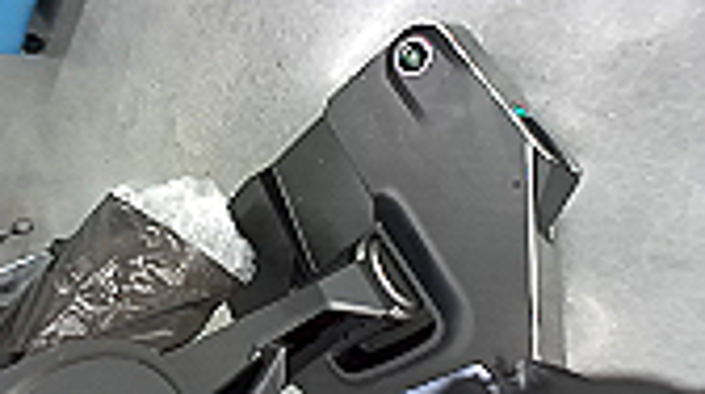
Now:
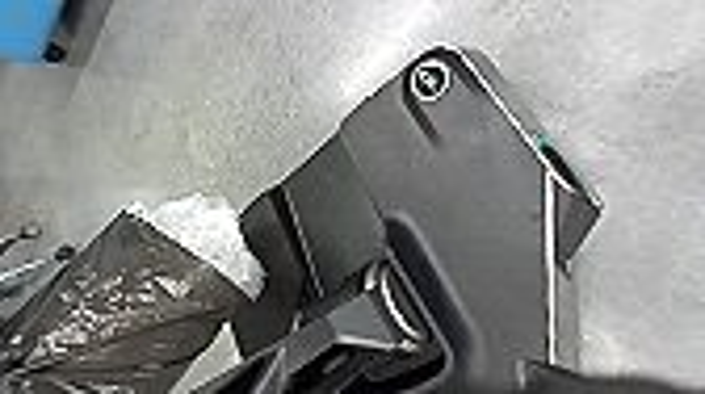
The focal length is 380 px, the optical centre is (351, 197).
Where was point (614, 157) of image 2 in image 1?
[594, 125]
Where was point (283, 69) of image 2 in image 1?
[267, 51]
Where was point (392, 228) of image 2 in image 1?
[379, 202]
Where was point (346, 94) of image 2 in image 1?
[331, 74]
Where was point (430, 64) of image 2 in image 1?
[413, 40]
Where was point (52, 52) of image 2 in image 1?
[31, 43]
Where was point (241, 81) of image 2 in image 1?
[226, 66]
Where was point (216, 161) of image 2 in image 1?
[205, 148]
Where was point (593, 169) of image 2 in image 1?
[575, 139]
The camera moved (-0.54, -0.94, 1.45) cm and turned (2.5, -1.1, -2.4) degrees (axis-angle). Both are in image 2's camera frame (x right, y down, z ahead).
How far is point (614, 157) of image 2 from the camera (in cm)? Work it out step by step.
Match in image 1: (594, 125)
Lens distortion: small
Without the rotation = (594, 125) rotated by (-2.5, 1.1, 2.4) degrees = (605, 152)
Shift in x = 605 - 614 = -9 px, too small to triangulate
Estimated depth ≈ 65.8 cm
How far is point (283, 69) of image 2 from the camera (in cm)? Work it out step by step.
Match in image 1: (267, 51)
Lens distortion: small
Without the rotation = (267, 51) rotated by (-2.5, 1.1, 2.4) degrees = (282, 67)
Shift in y = 67 - 69 = -2 px, too small to triangulate
Estimated depth ≈ 103.2 cm
